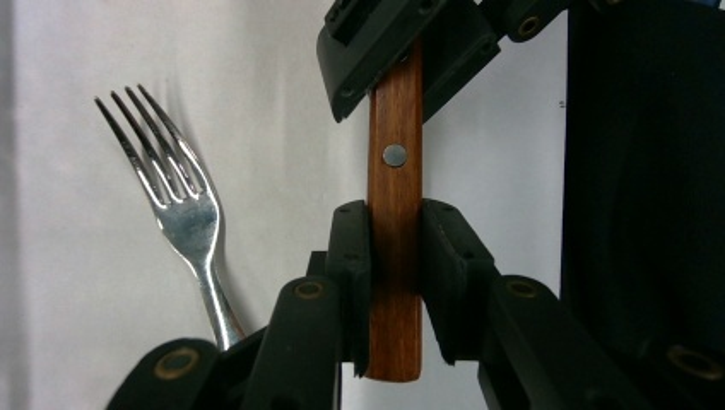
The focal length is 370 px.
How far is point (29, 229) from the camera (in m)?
0.138
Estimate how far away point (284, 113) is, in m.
0.147
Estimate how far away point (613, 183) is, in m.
0.190
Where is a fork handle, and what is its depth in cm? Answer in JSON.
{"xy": [214, 294], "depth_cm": 14.5}
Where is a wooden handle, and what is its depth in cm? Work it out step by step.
Pixel: (395, 98)
Edge pixels: (369, 213), (419, 213)
Apparent span = 419 - 369 = 50 px
Actual span ~ 1.2 cm
Depth = focal length * actual span / apparent span = 370 * 1.2 / 50 = 8.9 cm
